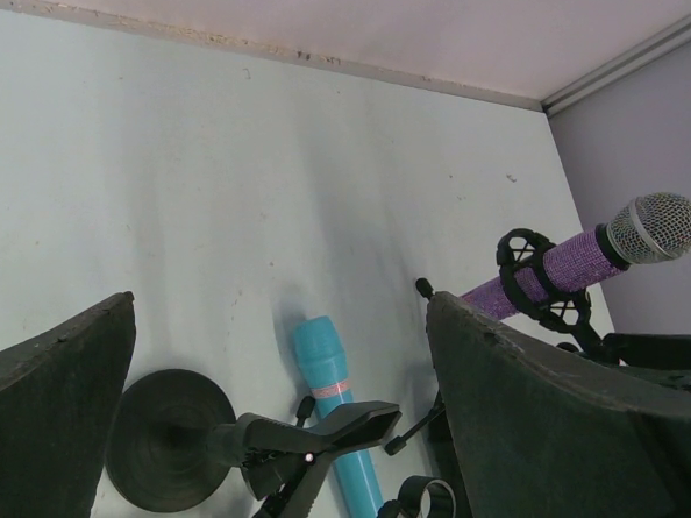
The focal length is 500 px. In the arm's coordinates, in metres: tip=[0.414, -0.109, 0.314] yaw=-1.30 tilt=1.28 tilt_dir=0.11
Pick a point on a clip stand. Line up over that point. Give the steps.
Clip stand: at (180, 441)
Where the gripper would land: (108, 385)
Error right in the image ~ 0.058 m
Error up in the image ~ -0.042 m
Image right, in the arm's axes = (cos(yaw), sin(yaw)) = (cos(-1.30), sin(-1.30)) = (0.267, -0.964)
Image up, in the arm's axes = (-sin(yaw), cos(yaw)) = (0.964, 0.267)
Move = error right * image right + error up * image up = 0.058 * (0.267, -0.964) + (-0.042) * (0.964, 0.267) = (-0.025, -0.067) m
Goal = tip + move = (0.414, -0.109) + (-0.025, -0.067) = (0.389, -0.176) m
Length of the move = sqrt((-0.025)**2 + (-0.067)**2) = 0.072 m
Lined up already (within 0.02 m)? 0.072 >= 0.02, so no
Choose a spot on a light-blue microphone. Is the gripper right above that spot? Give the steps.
Light-blue microphone: at (320, 355)
Where the gripper would land: (108, 385)
Error right in the image ~ 0.176 m
Error up in the image ~ 0.030 m
Image right, in the arm's axes = (cos(yaw), sin(yaw)) = (cos(-1.30), sin(-1.30)) = (0.267, -0.964)
Image up, in the arm's axes = (-sin(yaw), cos(yaw)) = (0.964, 0.267)
Move = error right * image right + error up * image up = 0.176 * (0.267, -0.964) + 0.030 * (0.964, 0.267) = (0.076, -0.162) m
Goal = tip + move = (0.414, -0.109) + (0.076, -0.162) = (0.490, -0.271) m
Length of the move = sqrt(0.076**2 + (-0.162)**2) = 0.179 m
Lined up (within 0.02 m)? 0.179 >= 0.02, so no
